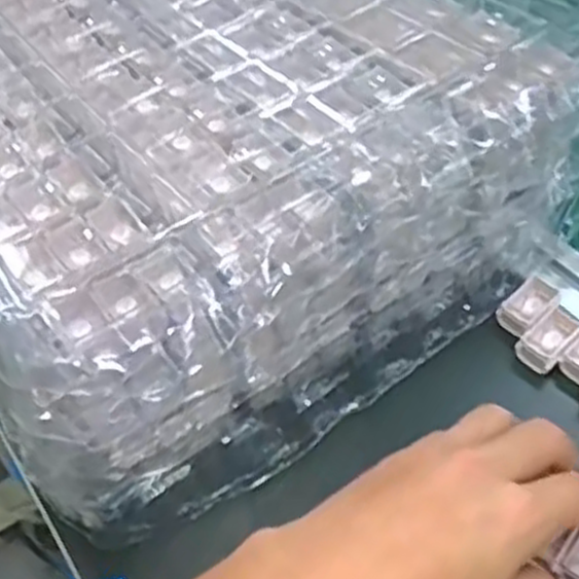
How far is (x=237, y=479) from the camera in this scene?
42.4 centimetres

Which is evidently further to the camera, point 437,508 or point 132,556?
point 132,556

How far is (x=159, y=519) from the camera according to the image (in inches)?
16.18

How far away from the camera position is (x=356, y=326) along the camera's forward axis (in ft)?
1.427

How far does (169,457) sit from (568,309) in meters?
0.238

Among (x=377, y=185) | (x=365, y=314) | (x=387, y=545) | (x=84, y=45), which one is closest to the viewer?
(x=387, y=545)

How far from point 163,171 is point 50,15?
184 mm

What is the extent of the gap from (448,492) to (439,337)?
0.150m

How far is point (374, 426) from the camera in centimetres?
44.1

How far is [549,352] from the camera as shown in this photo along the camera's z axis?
455 mm

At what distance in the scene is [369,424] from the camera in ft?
1.446

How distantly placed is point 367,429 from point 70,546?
0.165 m

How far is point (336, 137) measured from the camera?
1.339 ft

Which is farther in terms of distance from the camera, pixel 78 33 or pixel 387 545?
pixel 78 33

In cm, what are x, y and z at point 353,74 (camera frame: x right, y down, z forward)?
(3.4, -11.6, 43.2)

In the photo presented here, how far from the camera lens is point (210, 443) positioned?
409 millimetres

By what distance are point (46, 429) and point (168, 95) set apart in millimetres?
206

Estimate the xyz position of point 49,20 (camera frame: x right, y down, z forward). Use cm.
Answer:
(-15.3, -17.2, 50.5)

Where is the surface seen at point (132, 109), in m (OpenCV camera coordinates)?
(-0.085, -0.098, 0.434)

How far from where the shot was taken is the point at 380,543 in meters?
0.314

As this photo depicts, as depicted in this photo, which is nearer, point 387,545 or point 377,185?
point 387,545

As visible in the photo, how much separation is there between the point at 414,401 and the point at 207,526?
127mm

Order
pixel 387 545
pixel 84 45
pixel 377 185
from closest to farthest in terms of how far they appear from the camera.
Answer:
pixel 387 545 → pixel 377 185 → pixel 84 45
